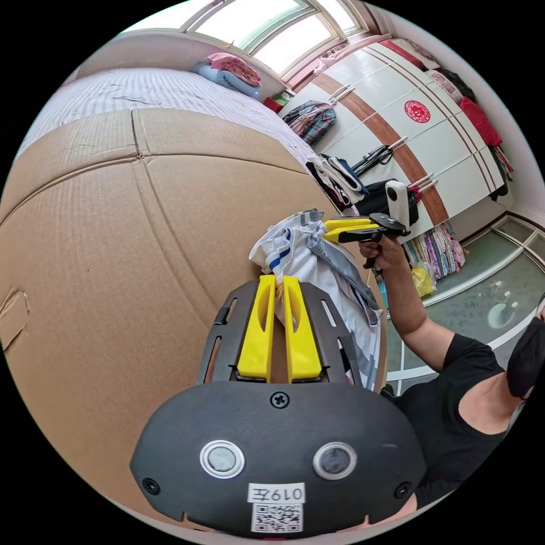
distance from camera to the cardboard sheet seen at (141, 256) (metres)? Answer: 0.153 m.
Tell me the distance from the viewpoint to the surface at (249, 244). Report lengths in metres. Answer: 0.275 m.
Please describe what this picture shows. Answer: A fisheye view of a bedroom shows a person in black holding a gripper with yellow jaws near a light-coloured striped cloth on a large piece of cardboard, with a second yellow-jawed gripper in the foreground and a bed and a white wardrobe behind.
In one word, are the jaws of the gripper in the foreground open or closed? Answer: Open
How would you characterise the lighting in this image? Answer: The scene is brightly lit, with daylight coming through the windows at the top.
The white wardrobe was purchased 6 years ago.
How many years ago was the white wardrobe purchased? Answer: The white wardrobe was purchased 6 years ago.
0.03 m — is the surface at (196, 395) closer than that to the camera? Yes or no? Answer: No.
